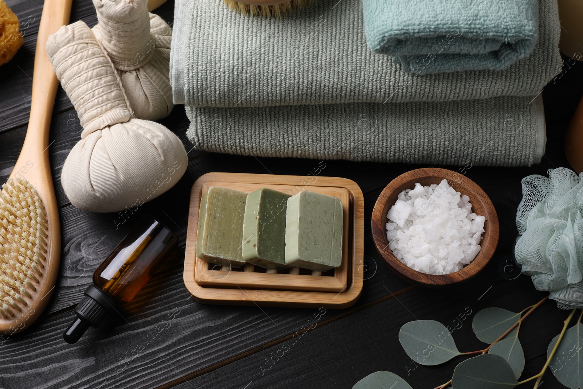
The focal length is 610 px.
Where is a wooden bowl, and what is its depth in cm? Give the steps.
Position in the image: (477, 208)
Opposite edges: (374, 207), (497, 241)
Size in the image = √((497 - 374)² + (241 - 207)²) = 128 px
Actual size ≈ 9.0 cm
Distance from the camera = focal length · actual size / size in the image = 610 · 9.0 / 128 = 42.9 cm
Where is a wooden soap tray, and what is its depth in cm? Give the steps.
Position in the image: (281, 281)
Opposite edges: (185, 258), (362, 244)
Size in the image = √((362 - 185)² + (258 - 244)²) = 178 px
Actual size ≈ 13.2 cm
Distance from the camera = focal length · actual size / size in the image = 610 · 13.2 / 178 = 45.2 cm
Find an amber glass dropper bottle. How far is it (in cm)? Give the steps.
Position in the image: (122, 274)
Opposite edges: (65, 341), (163, 225)
Size in the image = √((163 - 65)² + (341 - 225)²) = 152 px
Actual size ≈ 11.3 cm
Distance from the camera = focal length · actual size / size in the image = 610 · 11.3 / 152 = 45.3 cm
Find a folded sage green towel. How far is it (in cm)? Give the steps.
Position in the image: (381, 131)
Opposite edges: (189, 131), (544, 133)
Size in the image = √((544 - 189)² + (133 - 131)²) = 355 px
Actual size ≈ 26.9 cm
Distance from the camera = focal length · actual size / size in the image = 610 · 26.9 / 355 = 46.2 cm
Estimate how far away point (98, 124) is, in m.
0.440
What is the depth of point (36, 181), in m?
0.479
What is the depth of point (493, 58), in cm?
40.3
